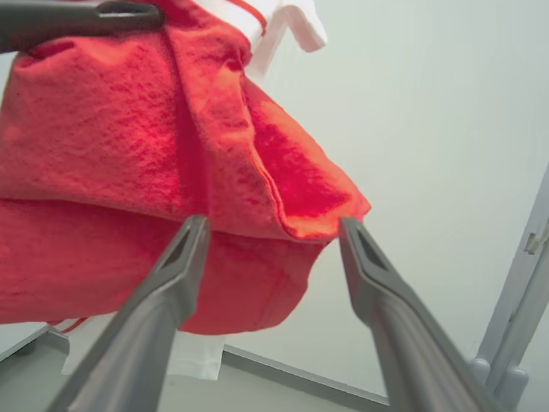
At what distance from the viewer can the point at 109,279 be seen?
0.536 feet

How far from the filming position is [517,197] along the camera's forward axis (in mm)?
571

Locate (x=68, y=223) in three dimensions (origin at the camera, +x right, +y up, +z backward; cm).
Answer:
(-10.3, -0.9, -15.7)

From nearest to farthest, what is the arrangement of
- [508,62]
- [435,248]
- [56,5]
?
[56,5] → [508,62] → [435,248]

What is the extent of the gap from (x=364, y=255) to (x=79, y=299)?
151 millimetres

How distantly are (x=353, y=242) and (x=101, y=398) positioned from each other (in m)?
0.072

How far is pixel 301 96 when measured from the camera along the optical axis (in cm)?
63.2

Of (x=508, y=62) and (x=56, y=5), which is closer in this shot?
(x=56, y=5)

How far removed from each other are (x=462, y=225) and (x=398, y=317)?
623 mm

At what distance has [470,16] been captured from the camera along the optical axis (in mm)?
528

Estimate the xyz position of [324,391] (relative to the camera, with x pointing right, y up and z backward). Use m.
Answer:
(0.129, -0.476, -0.806)

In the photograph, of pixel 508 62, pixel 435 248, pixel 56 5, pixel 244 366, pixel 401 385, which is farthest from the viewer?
pixel 244 366

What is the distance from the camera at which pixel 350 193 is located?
0.487 feet

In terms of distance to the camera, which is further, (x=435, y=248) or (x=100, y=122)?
(x=435, y=248)

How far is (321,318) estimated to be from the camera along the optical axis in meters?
0.720

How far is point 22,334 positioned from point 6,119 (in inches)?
32.13

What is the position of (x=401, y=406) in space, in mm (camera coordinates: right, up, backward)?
(25, -39, -61)

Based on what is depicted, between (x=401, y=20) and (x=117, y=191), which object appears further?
(x=401, y=20)

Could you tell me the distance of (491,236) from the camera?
59.5cm

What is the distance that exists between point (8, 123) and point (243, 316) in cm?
14.5

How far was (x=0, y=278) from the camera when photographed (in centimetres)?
14.8

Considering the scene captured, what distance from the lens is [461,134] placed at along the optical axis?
1.882 ft

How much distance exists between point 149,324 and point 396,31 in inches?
24.86
